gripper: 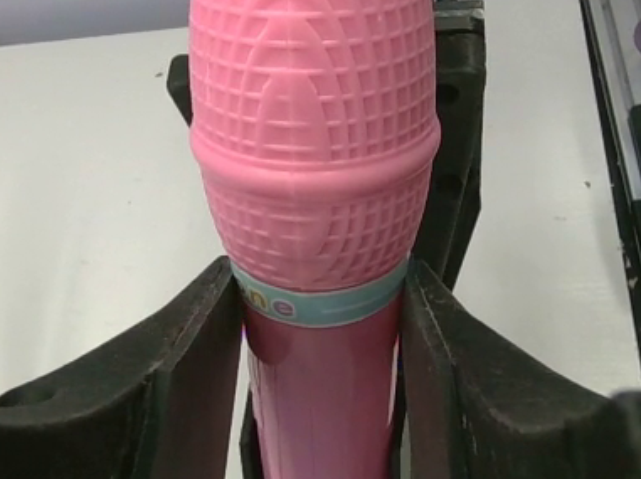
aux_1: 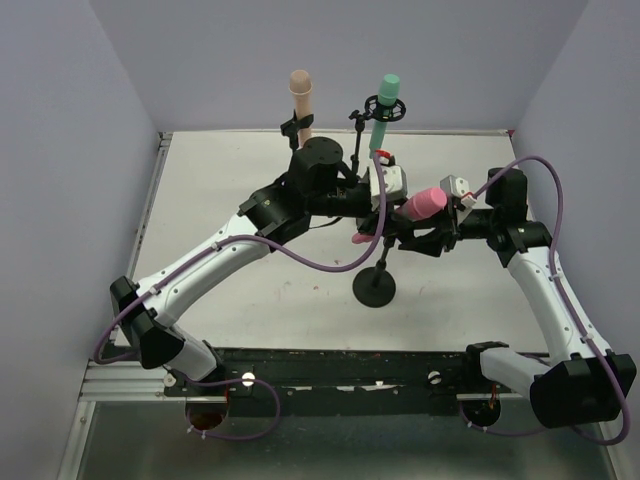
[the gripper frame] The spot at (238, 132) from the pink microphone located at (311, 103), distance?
0.014 m

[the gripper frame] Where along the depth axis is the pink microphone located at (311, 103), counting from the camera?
0.101 m

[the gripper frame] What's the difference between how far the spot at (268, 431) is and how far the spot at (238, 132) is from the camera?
0.051 m

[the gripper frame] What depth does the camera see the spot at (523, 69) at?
0.597 m

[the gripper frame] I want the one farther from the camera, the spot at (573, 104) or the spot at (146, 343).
The spot at (573, 104)

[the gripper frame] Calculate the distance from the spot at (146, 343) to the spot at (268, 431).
0.068 m

